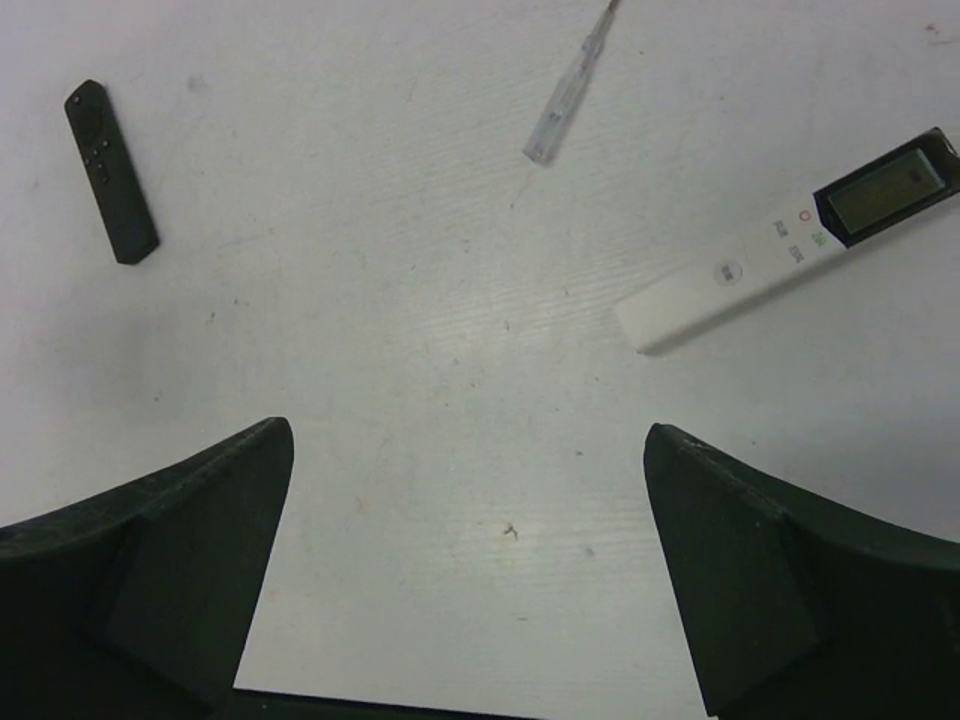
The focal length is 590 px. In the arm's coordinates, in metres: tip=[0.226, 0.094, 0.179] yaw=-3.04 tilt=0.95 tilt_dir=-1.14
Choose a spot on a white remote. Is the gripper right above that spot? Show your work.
White remote: pixel (788, 240)
Spot straight below the gripper: (607, 398)
Gap right in the picture ≈ 0.085 m
Gap up in the picture ≈ 0.073 m
Picture right, in the arm's axes = (cos(yaw), sin(yaw)) = (cos(-3.04), sin(-3.04)) = (-0.995, -0.101)
Picture up, in the arm's axes = (-sin(yaw), cos(yaw)) = (0.101, -0.995)
Move = gap right * picture right + gap up * picture up = 0.085 * (-0.995, -0.101) + 0.073 * (0.101, -0.995) = (-0.077, -0.081) m
New position = tip + move = (0.226, 0.094) + (-0.077, -0.081) = (0.149, 0.013) m
Length of the move = sqrt((-0.077)^2 + (-0.081)^2) = 0.112 m
Lined up (within 0.02 m)? 0.112 >= 0.02, so no
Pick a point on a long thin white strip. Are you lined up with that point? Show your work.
Long thin white strip: pixel (570, 98)
Spot straight below the gripper: (607, 398)
Gap right in the picture ≈ -0.020 m
Gap up in the picture ≈ 0.163 m
Picture right, in the arm's axes = (cos(yaw), sin(yaw)) = (cos(-3.04), sin(-3.04)) = (-0.995, -0.101)
Picture up, in the arm's axes = (-sin(yaw), cos(yaw)) = (0.101, -0.995)
Move = gap right * picture right + gap up * picture up = -0.020 * (-0.995, -0.101) + 0.163 * (0.101, -0.995) = (0.036, -0.160) m
New position = tip + move = (0.226, 0.094) + (0.036, -0.160) = (0.262, -0.066) m
Length of the move = sqrt(0.036^2 + (-0.160)^2) = 0.164 m
Lined up (within 0.02 m)? 0.164 >= 0.02, so no
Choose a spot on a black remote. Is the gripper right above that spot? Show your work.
Black remote: pixel (111, 171)
Spot straight below the gripper: (607, 398)
Gap right in the picture ≈ -0.373 m
Gap up in the picture ≈ 0.164 m
Picture right, in the arm's axes = (cos(yaw), sin(yaw)) = (cos(-3.04), sin(-3.04)) = (-0.995, -0.101)
Picture up, in the arm's axes = (-sin(yaw), cos(yaw)) = (0.101, -0.995)
Move = gap right * picture right + gap up * picture up = -0.373 * (-0.995, -0.101) + 0.164 * (0.101, -0.995) = (0.388, -0.126) m
New position = tip + move = (0.226, 0.094) + (0.388, -0.126) = (0.614, -0.032) m
Length of the move = sqrt(0.388^2 + (-0.126)^2) = 0.408 m
Lined up (within 0.02 m)? 0.408 >= 0.02, so no
